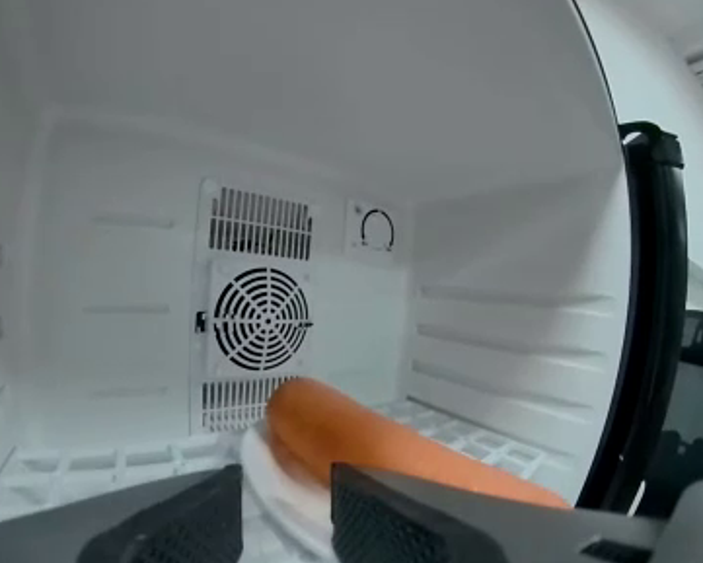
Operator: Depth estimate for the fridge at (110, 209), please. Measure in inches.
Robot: 5.9 inches
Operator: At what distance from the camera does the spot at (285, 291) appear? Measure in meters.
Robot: 0.229 meters
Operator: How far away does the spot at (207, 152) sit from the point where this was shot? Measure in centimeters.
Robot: 19.1 centimeters
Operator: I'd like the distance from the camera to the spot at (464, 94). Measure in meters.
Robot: 0.154 meters
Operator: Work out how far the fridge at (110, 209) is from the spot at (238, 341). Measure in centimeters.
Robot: 13.1 centimeters
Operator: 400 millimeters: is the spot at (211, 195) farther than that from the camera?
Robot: No
